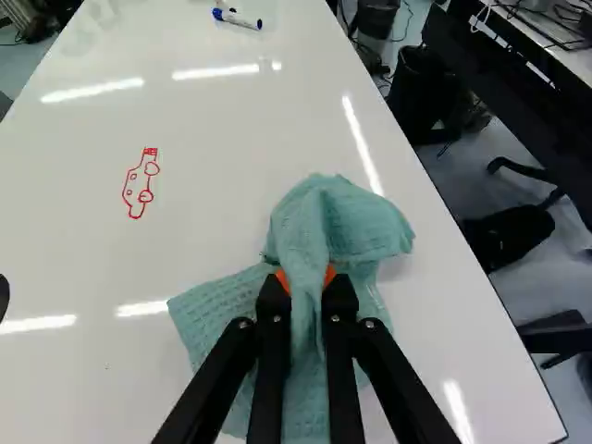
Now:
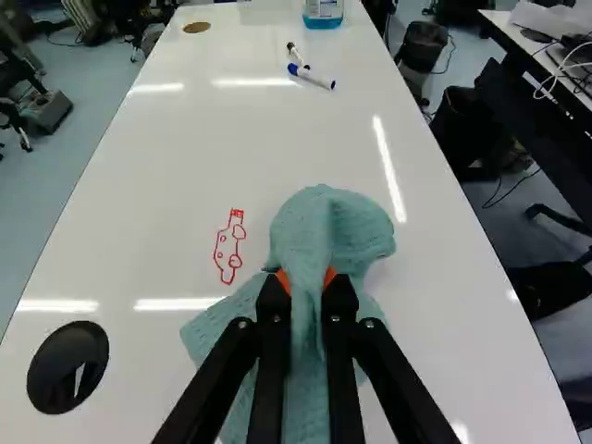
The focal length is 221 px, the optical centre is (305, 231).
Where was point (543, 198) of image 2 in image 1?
[503, 151]
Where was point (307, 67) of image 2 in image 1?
[233, 10]
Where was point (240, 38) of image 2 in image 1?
out of view
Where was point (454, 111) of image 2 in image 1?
[409, 70]
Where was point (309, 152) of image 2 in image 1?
[232, 88]
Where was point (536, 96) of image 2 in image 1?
[473, 30]
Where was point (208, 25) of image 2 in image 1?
out of view
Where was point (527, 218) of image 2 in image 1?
[489, 173]
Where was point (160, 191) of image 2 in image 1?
[67, 141]
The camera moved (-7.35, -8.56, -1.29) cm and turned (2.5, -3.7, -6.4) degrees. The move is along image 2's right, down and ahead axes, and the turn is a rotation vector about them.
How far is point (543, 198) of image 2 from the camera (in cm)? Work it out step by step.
In image 1: (503, 151)
Lens distortion: too large to triangulate
Estimated depth ≈ 127.3 cm
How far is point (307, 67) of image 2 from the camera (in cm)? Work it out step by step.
In image 1: (233, 10)
Lens distortion: too large to triangulate
Estimated depth ≈ 48.1 cm
